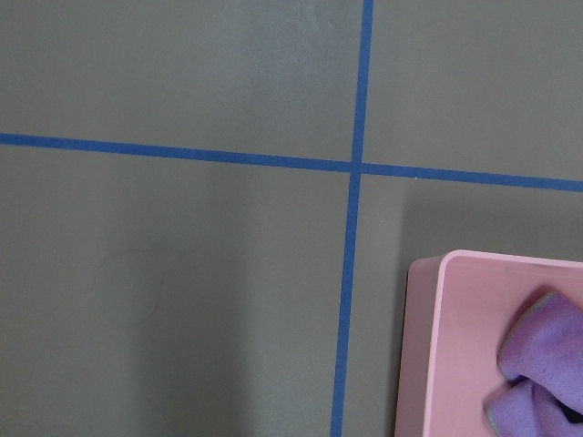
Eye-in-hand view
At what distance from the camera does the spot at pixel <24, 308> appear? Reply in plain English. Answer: From the viewpoint of this photo, the spot at pixel <24, 308> is 381 millimetres away.
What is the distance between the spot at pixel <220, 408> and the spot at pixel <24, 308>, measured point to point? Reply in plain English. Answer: The estimated distance from the spot at pixel <24, 308> to the spot at pixel <220, 408> is 200 millimetres.
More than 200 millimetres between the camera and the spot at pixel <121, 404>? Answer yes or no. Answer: yes
